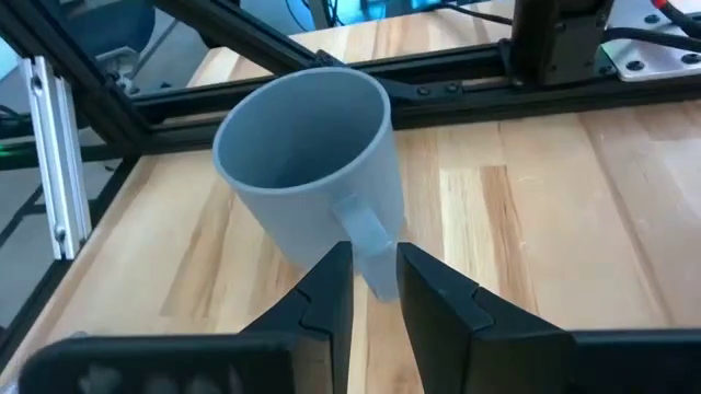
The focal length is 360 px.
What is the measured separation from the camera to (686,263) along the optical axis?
0.174m

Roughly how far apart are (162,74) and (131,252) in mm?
2160

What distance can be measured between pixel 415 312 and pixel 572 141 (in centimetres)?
20.8

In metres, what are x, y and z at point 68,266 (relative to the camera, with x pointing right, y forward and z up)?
(-0.212, 0.268, -0.054)

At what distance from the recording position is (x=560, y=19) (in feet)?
0.683

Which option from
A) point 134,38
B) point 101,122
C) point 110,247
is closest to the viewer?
point 110,247

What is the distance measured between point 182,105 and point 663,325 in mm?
388

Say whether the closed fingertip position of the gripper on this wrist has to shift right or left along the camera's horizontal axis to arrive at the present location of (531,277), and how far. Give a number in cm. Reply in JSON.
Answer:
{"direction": "right", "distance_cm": 8.6}

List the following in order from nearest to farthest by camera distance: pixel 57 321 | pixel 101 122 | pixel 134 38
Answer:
pixel 57 321, pixel 101 122, pixel 134 38

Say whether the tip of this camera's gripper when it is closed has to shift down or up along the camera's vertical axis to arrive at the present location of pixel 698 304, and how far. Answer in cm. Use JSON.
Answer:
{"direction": "down", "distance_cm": 3.2}

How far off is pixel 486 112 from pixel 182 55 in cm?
236.9

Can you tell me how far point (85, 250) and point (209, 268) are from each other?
118mm

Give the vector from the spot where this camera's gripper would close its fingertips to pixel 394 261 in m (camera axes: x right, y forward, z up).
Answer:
(0.009, 0.038, -0.009)

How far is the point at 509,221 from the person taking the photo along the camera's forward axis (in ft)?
0.688

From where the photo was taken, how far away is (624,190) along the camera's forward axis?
20.5cm

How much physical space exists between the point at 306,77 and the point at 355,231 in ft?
0.306

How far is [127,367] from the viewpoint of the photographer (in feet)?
0.112

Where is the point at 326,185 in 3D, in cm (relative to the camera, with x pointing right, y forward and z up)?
(-0.9, 14.3, 0.4)

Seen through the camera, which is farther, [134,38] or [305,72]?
[134,38]

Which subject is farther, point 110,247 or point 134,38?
point 134,38

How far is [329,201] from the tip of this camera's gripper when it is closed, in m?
0.048

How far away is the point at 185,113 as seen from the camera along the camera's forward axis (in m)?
0.351

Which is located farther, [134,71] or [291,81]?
[134,71]

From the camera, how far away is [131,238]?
0.271 m

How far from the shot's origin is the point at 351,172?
145mm

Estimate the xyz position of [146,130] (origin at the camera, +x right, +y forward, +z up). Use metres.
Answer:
(-0.184, 0.323, 0.059)

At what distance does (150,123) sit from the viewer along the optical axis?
1.157 feet
